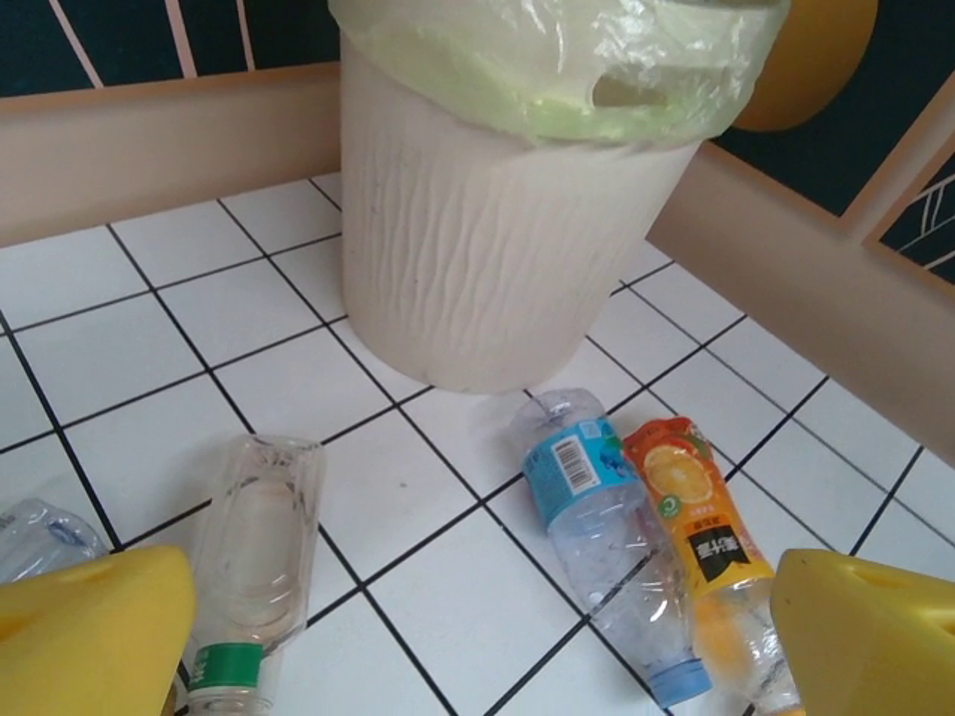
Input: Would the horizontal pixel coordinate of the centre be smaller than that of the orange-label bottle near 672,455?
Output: yes
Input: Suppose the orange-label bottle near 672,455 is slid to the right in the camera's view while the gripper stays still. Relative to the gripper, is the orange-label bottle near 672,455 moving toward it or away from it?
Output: away from it
